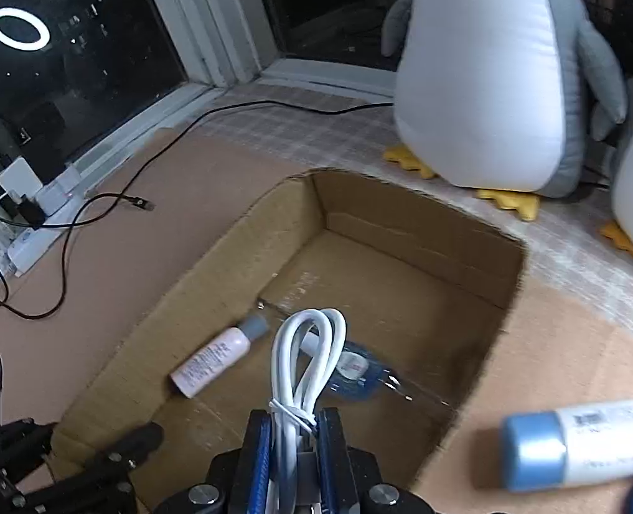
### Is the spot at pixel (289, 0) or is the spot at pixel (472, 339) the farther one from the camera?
spot at pixel (289, 0)

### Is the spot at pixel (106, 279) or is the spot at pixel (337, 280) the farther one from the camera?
spot at pixel (106, 279)

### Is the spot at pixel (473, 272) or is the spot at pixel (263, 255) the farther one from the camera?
spot at pixel (263, 255)

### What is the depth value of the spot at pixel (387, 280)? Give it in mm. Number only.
265

